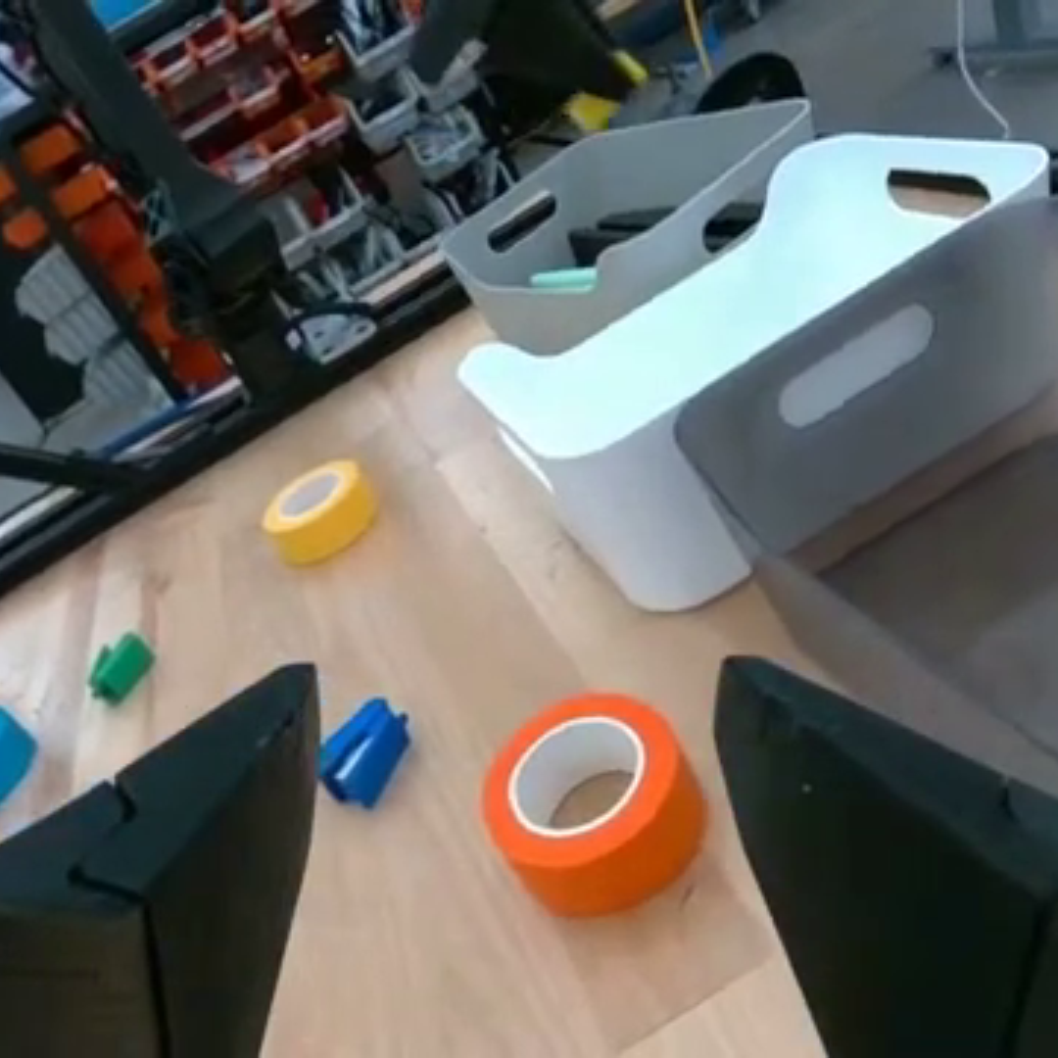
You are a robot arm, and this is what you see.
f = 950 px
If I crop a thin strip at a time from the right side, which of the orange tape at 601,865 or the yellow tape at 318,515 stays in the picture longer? The yellow tape
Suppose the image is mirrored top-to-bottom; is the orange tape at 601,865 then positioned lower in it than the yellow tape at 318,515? No
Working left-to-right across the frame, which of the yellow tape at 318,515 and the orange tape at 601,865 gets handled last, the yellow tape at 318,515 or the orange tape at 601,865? The orange tape
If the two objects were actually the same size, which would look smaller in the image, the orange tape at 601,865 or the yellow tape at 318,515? The yellow tape
